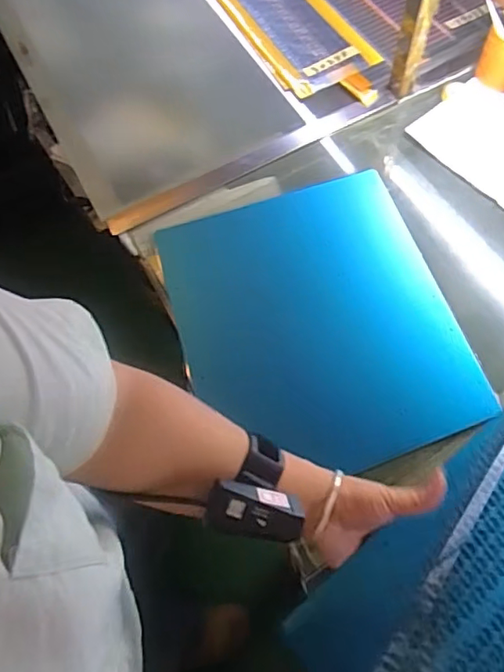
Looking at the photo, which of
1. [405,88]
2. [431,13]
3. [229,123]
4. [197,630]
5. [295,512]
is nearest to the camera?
[295,512]

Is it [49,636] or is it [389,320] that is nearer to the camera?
[49,636]

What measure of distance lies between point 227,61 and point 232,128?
147 mm

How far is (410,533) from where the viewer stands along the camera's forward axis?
1.709 ft

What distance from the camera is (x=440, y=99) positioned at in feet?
2.610

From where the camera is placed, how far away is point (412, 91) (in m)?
0.798

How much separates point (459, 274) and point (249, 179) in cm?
33.0

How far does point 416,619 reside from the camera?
51.0cm

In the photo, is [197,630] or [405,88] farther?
[197,630]

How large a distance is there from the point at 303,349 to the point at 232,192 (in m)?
0.246

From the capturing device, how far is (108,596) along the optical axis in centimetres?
31.6

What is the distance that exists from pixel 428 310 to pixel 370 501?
0.277m

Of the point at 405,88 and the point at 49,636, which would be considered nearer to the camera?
the point at 49,636

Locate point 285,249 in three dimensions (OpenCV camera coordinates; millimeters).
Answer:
(48, -123, 737)

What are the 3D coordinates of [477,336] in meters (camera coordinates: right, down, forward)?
(0.291, 0.000, 0.666)

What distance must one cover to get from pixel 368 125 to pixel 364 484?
55.1 cm

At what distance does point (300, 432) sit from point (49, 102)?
2.035 ft

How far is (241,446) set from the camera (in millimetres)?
458

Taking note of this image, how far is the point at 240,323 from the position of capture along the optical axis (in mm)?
748

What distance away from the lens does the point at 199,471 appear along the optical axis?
0.435 meters

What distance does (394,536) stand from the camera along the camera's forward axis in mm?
519

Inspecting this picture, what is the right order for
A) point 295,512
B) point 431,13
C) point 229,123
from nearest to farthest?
1. point 295,512
2. point 431,13
3. point 229,123

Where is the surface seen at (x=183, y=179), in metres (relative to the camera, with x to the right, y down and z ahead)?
(-0.101, -0.235, 0.780)
